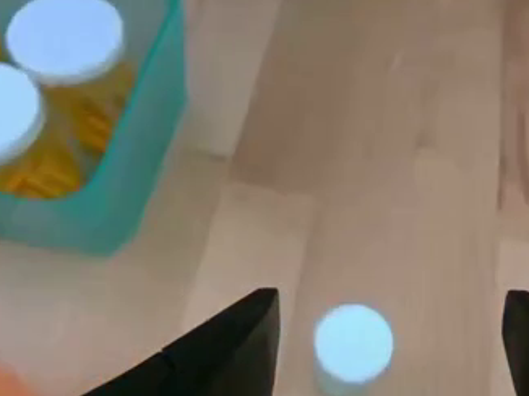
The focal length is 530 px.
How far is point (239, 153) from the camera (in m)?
0.28
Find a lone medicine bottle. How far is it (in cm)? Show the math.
Location: (349, 344)
Endpoints: (315, 351), (391, 351)
Span in pixels = 391 - 315 = 76 px
Actual span ≈ 2.6 cm
Depth = focal length × actual span / span in pixels = 530 × 2.6 / 76 = 18.1 cm
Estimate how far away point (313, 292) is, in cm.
24.8
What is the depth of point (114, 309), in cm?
23.6
